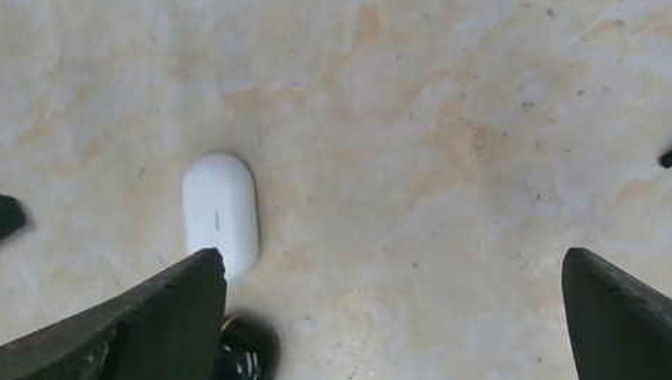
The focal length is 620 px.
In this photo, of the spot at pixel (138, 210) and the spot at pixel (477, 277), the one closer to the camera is the spot at pixel (477, 277).
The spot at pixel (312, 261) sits 329 mm from the camera.
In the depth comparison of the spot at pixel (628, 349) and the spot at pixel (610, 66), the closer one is the spot at pixel (628, 349).
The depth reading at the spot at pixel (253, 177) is 342 mm.
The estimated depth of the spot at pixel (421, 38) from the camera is 290 mm.
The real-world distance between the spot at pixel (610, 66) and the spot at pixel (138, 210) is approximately 274 mm.
